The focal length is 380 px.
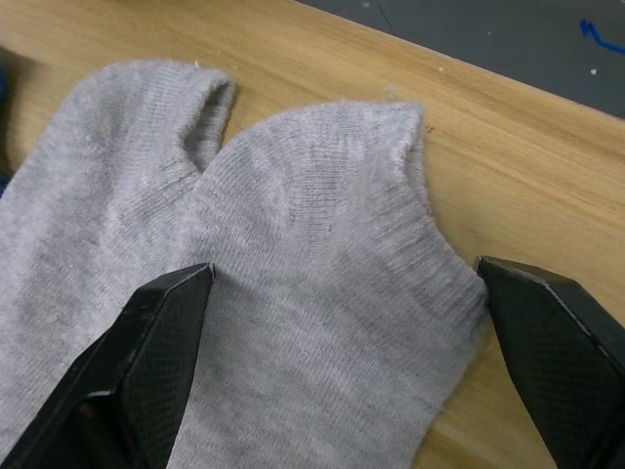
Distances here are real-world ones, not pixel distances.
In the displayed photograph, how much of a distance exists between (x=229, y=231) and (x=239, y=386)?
0.133ft

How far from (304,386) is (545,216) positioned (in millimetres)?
81

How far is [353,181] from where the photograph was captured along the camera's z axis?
104mm

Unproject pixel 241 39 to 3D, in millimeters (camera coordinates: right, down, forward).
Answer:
(-26, -67, 134)

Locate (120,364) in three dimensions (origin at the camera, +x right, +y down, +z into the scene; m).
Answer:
(-0.031, 0.022, 0.060)

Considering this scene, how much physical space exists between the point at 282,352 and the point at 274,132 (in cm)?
6.2

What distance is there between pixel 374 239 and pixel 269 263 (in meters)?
0.029

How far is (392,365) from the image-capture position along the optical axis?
0.094m

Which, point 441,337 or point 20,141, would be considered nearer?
point 441,337

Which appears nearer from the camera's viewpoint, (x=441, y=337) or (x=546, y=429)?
(x=546, y=429)

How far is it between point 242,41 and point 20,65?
8.8 cm

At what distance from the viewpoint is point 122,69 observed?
0.128 meters

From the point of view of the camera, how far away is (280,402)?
95 millimetres

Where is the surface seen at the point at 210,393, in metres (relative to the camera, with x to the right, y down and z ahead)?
(-0.027, 0.042, 0.098)

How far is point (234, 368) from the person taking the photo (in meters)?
0.098

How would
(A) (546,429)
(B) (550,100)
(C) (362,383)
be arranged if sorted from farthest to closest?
(B) (550,100) > (C) (362,383) > (A) (546,429)

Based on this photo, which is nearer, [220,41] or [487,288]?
[487,288]

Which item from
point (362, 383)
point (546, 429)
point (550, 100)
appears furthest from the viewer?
point (550, 100)

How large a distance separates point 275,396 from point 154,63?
0.363 ft

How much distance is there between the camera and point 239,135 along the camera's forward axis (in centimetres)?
11.4

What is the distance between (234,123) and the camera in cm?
12.2

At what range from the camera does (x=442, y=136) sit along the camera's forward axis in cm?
11.3

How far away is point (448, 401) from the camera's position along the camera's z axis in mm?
97
